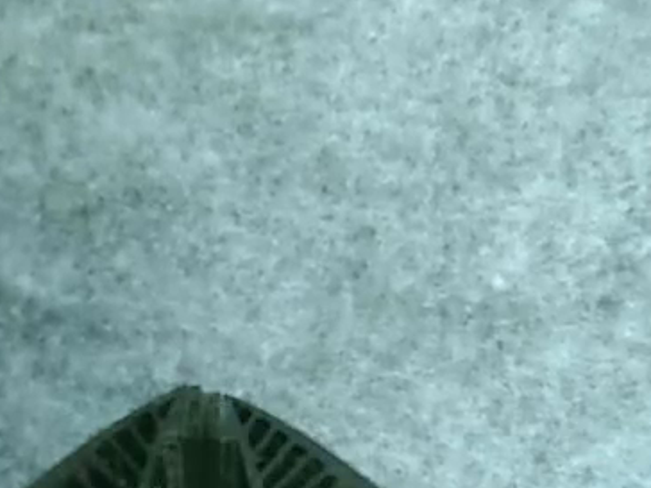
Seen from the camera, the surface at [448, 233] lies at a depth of 13.5 cm.
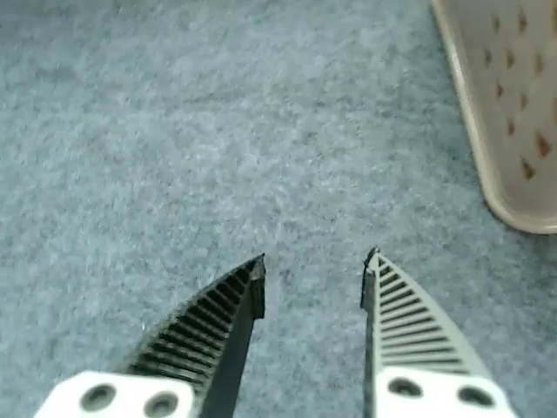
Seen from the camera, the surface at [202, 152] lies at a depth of 19.2 cm.
